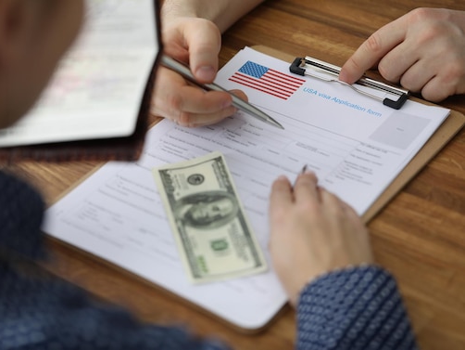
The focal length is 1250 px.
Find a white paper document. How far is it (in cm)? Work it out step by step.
Pixel: (255, 162)
Edges: (77, 246), (446, 110)
Apparent size = √((446 − 77)² + (246 − 110)²) = 393 px
Real size ≈ 30.9 cm
Distance = focal length × real size / apparent size = 1250 × 30.9 / 393 = 98.3 cm
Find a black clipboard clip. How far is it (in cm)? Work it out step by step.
Pixel: (333, 76)
Edges: (292, 62), (406, 100)
Apparent size = √((406 − 292)² + (100 − 62)²) = 120 px
Real size ≈ 10.4 cm
Distance = focal length × real size / apparent size = 1250 × 10.4 / 120 = 108.3 cm
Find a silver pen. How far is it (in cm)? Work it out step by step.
Pixel: (217, 87)
Edges: (161, 58), (282, 128)
Apparent size = √((282 − 161)² + (128 − 58)²) = 140 px
Real size ≈ 11.6 cm
Distance = focal length × real size / apparent size = 1250 × 11.6 / 140 = 103.6 cm
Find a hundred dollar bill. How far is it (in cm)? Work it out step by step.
Pixel: (208, 219)
Edges: (182, 162), (235, 276)
Apparent size = √((235 − 182)² + (276 − 162)²) = 126 px
Real size ≈ 9.3 cm
Distance = focal length × real size / apparent size = 1250 × 9.3 / 126 = 92.3 cm
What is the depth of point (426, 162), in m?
0.981
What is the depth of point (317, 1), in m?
1.187
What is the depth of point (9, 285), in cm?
76.5
